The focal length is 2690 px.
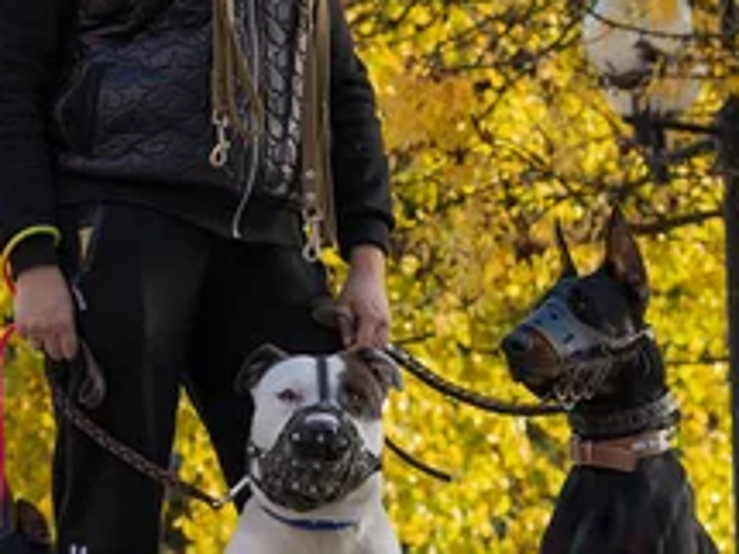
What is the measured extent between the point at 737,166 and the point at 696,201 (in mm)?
2537

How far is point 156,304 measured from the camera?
574 cm

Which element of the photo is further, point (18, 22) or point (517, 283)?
point (517, 283)

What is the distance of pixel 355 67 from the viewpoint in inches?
251

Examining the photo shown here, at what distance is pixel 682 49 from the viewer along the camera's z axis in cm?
1250

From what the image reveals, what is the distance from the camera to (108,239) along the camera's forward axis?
225 inches

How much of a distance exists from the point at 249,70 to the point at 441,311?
8911mm

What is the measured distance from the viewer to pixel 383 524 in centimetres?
556

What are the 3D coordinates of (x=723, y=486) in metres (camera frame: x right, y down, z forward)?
(2.49, 1.48, 19.24)

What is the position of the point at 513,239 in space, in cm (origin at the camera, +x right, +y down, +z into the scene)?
(67, -18, 1254)

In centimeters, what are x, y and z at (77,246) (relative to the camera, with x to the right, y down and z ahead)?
(-63, -7, 575)

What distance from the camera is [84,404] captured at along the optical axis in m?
5.70

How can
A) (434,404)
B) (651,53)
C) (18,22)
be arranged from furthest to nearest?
1. (434,404)
2. (651,53)
3. (18,22)

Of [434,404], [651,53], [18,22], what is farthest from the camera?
[434,404]

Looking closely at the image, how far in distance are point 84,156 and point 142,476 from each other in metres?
0.70

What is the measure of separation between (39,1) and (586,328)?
136 cm

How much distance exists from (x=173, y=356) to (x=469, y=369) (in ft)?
38.4

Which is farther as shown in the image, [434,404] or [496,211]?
[434,404]

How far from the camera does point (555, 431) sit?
25688 millimetres

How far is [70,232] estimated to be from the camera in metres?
5.78

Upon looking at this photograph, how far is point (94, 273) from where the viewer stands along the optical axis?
572 cm

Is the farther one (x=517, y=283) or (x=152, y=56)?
(x=517, y=283)

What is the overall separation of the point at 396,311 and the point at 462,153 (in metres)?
3.46
